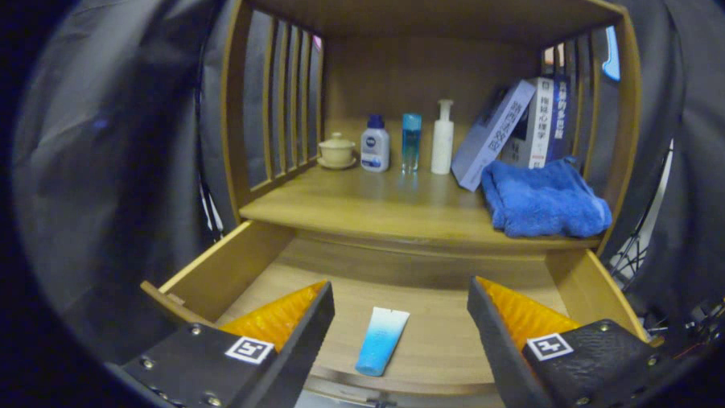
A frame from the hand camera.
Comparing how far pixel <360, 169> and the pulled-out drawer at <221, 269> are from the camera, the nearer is the pulled-out drawer at <221, 269>.
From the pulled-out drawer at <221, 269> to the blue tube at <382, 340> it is 231 millimetres.
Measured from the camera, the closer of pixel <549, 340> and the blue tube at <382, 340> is pixel <549, 340>.
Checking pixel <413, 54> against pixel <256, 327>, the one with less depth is pixel <256, 327>.
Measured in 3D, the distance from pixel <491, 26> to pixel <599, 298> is 559 millimetres.
